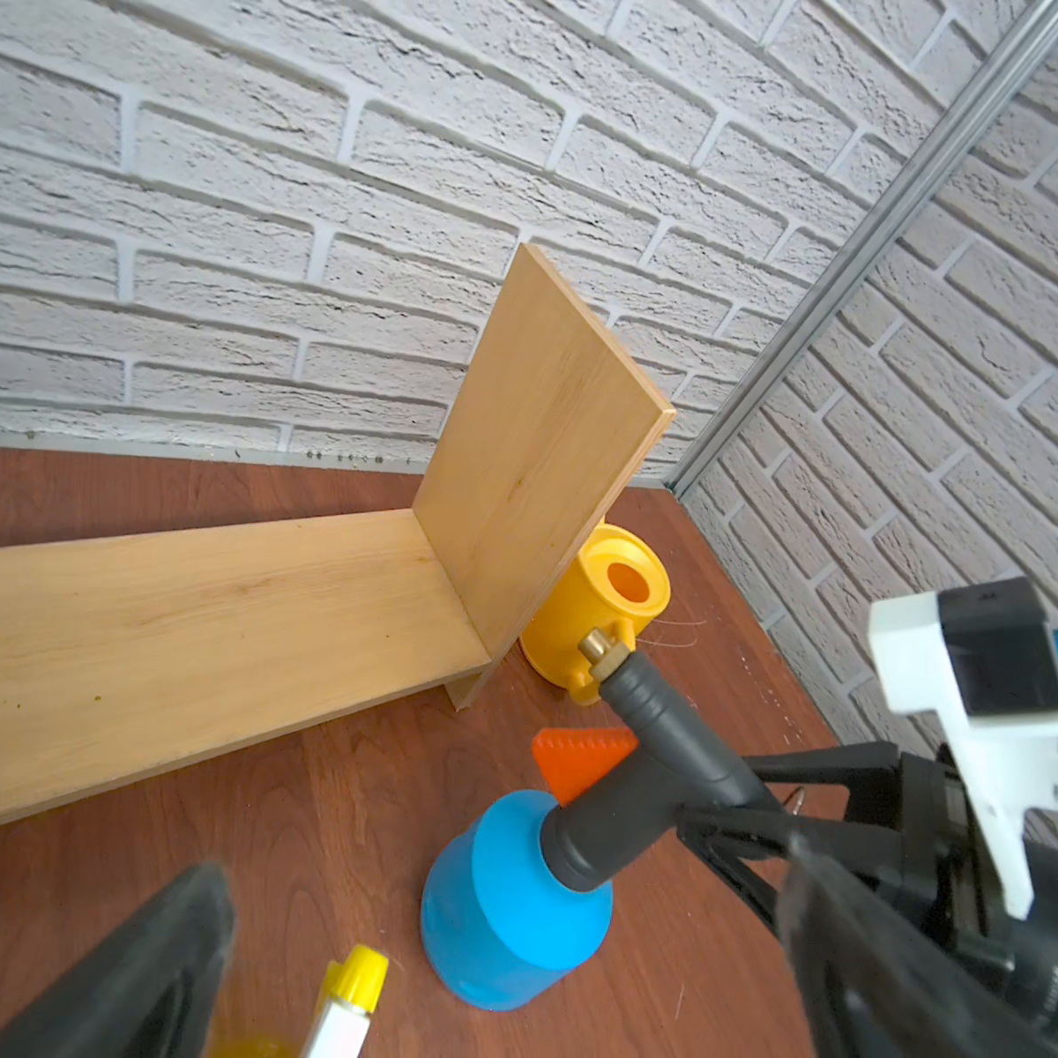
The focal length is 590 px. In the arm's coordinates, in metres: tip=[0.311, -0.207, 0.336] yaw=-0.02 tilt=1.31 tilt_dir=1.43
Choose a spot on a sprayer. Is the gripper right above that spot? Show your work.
Sprayer: at (517, 901)
Going straight down, the gripper lands at: (328, 1038)
Gap right in the image: about 0.102 m
Gap up in the image: about 0.071 m
Image right, in the arm's axes = (cos(yaw), sin(yaw)) = (cos(-0.02), sin(-0.02)) = (1.000, -0.020)
Image up, in the arm's axes = (-sin(yaw), cos(yaw)) = (0.020, 1.000)
Move = gap right * image right + gap up * image up = 0.102 * (1.000, -0.020) + 0.071 * (0.020, 1.000) = (0.103, 0.069) m
New position = tip + move = (0.311, -0.207) + (0.103, 0.069) = (0.414, -0.138) m
Distance to move = sqrt(0.103^2 + 0.069^2) = 0.124 m
Lined up (within 0.02 m)? 0.124 >= 0.02, so no
